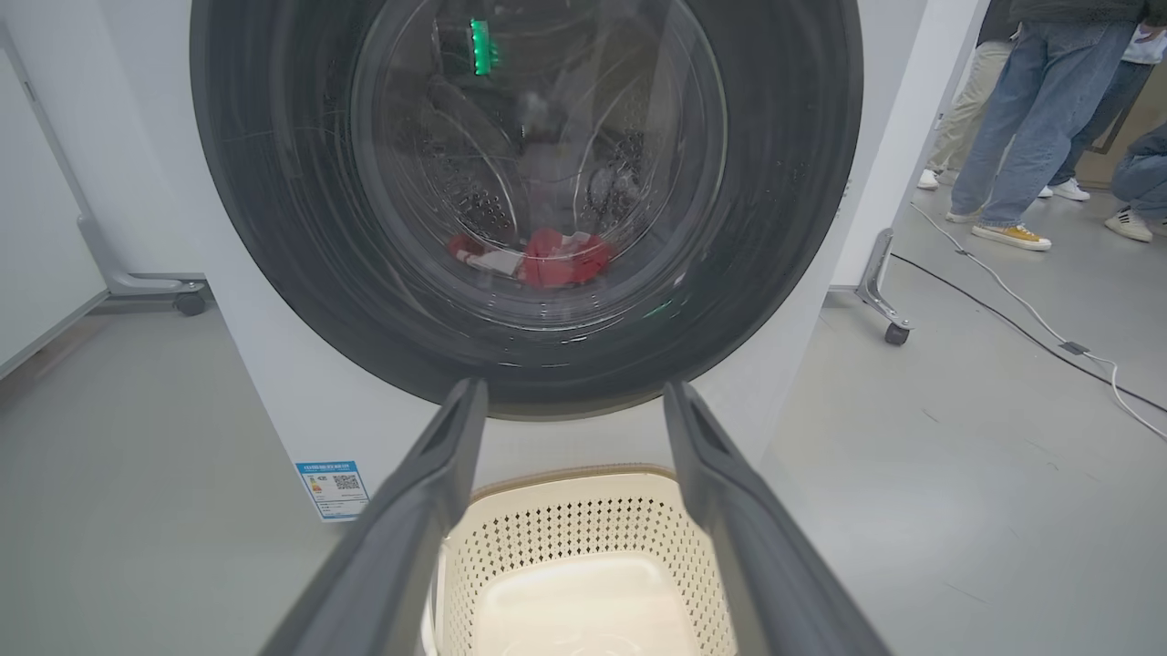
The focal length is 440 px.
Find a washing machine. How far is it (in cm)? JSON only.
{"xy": [504, 189], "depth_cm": 42.6}
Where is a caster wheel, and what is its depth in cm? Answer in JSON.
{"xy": [897, 335], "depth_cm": 97.7}
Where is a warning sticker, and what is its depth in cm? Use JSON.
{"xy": [334, 484], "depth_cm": 49.7}
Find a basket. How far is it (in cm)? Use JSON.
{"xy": [577, 566], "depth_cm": 52.0}
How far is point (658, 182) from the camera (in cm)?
40.4
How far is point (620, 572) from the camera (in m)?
0.52
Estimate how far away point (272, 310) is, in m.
0.37
